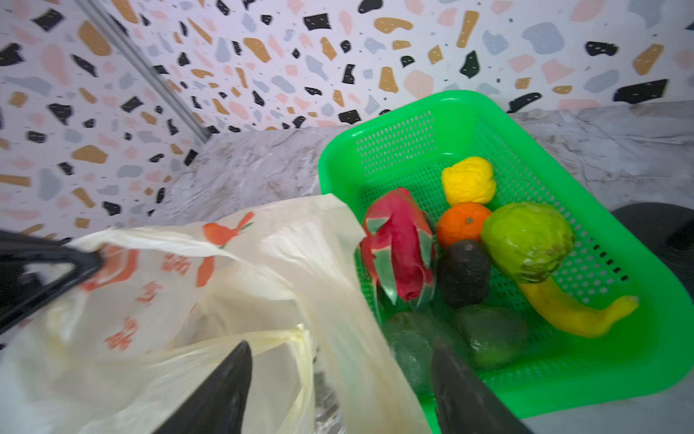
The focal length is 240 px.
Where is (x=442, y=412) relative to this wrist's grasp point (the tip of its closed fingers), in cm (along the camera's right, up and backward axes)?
(3.6, -1.4, 1.0)

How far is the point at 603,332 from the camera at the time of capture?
0.202 m

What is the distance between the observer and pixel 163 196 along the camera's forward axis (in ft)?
2.432

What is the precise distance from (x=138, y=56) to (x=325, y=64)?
0.525m

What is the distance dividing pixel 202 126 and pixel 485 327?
90.8 cm

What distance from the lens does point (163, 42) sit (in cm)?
59.0

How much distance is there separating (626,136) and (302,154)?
1.830ft

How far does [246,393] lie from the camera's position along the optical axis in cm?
8.8

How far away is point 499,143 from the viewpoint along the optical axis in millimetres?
319

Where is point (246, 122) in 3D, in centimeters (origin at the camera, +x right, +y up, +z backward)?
(-28.6, 26.1, -72.7)

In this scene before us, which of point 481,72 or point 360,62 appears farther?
point 360,62

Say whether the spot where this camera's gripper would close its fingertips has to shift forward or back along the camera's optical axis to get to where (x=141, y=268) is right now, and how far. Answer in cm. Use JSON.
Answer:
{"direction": "forward", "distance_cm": 10.6}

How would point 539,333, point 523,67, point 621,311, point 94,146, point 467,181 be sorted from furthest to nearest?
point 94,146 > point 523,67 > point 467,181 > point 539,333 > point 621,311

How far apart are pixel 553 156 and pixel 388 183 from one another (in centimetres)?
25.2

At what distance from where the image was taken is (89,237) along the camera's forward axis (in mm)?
178

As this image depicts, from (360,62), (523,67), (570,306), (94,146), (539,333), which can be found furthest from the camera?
(94,146)

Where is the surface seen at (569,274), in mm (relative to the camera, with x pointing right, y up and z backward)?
(231, -56, -245)

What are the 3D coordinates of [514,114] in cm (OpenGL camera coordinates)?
(31.6, 17.3, -44.2)

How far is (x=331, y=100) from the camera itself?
581mm

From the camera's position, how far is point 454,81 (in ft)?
1.504

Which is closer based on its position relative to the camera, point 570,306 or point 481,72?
point 570,306

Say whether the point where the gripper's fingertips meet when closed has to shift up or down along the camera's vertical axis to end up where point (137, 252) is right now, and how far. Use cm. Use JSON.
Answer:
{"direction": "up", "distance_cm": 2.2}

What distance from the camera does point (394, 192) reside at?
0.314 m

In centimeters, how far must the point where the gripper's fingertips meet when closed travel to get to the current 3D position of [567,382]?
18.9

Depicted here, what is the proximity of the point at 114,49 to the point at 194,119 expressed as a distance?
0.223 meters

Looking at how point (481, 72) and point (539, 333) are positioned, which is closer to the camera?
point (539, 333)

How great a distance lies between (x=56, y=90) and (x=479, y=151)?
0.873 m
